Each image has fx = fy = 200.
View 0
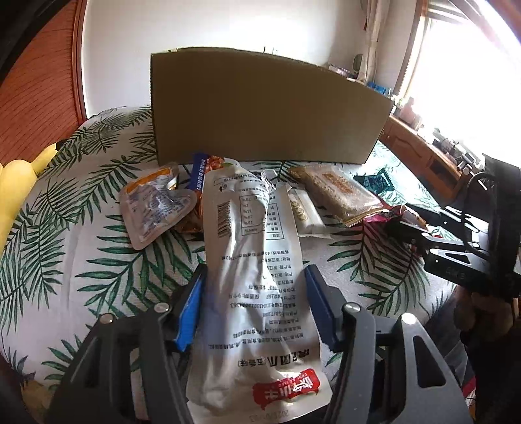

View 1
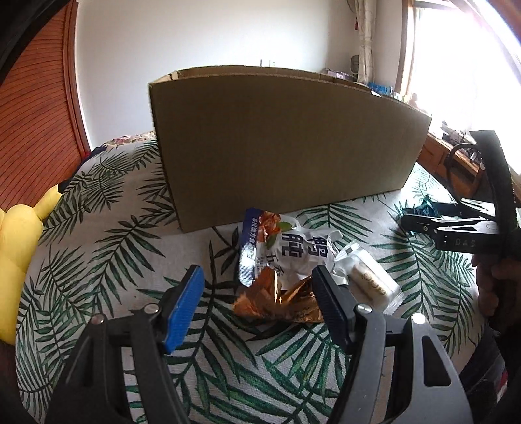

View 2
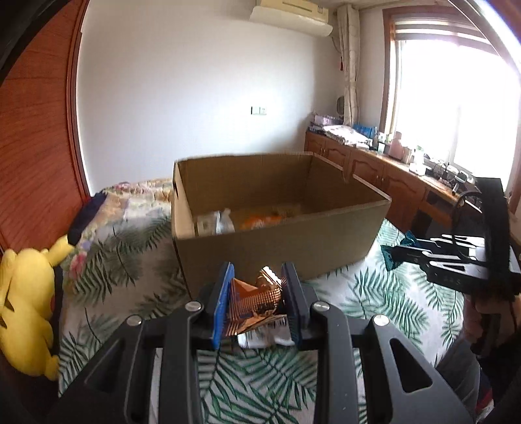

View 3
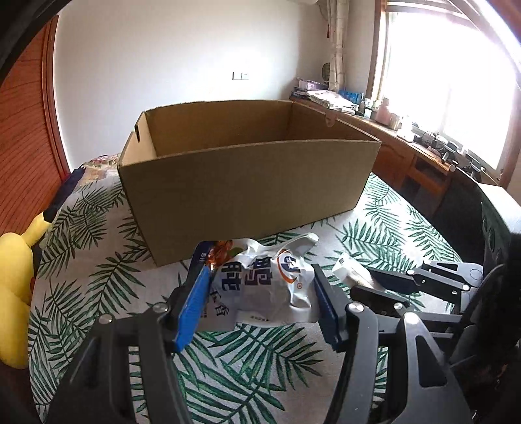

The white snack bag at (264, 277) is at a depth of 0.096 metres.
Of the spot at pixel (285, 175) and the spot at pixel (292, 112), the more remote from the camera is the spot at pixel (292, 112).
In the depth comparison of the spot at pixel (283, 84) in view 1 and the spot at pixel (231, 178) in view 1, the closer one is the spot at pixel (283, 84) in view 1.
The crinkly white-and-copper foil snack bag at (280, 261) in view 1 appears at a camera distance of 0.136 metres.
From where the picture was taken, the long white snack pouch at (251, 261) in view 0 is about 0.103 metres away.
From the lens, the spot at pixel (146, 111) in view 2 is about 1.476 metres away.
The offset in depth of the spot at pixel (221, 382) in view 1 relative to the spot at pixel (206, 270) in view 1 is -0.056 metres.
